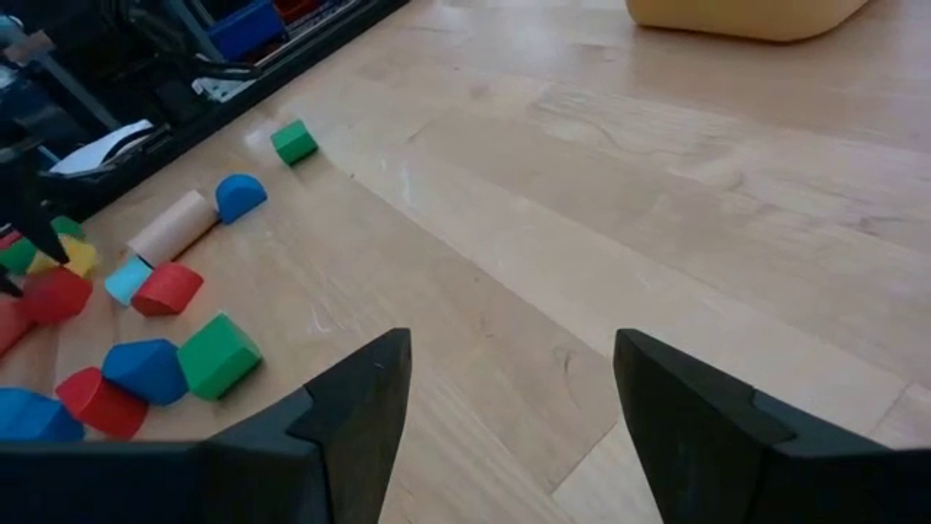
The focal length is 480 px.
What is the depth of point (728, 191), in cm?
20.2
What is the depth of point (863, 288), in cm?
15.3
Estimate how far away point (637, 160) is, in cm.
23.7
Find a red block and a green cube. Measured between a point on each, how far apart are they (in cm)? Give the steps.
Red block: pixel (98, 402), depth ≈ 22.5 cm
Green cube: pixel (218, 357), depth ≈ 22.4 cm
Gap in the image plane ≈ 6.3 cm
Depth gap = 22.5 - 22.4 = 0.1 cm
Distance = √(gap in the image plane² + depth gap²) = √(6.3² + 0.1²) = 6.3 cm
